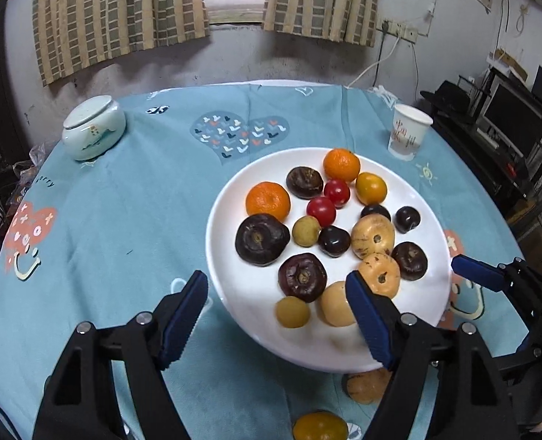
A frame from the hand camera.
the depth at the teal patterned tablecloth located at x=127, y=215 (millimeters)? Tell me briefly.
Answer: Estimated at 238 millimeters.
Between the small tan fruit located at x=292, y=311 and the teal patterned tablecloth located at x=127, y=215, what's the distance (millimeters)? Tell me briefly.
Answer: Approximately 217 millimeters.
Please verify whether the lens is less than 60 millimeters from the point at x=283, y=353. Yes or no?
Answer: No.
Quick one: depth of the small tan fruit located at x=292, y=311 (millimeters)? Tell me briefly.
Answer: About 162 millimeters.
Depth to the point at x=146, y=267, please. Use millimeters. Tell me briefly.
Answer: It's roughly 202 millimeters from the lens.
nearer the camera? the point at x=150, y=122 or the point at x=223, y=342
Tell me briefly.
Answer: The point at x=223, y=342 is the nearer one.
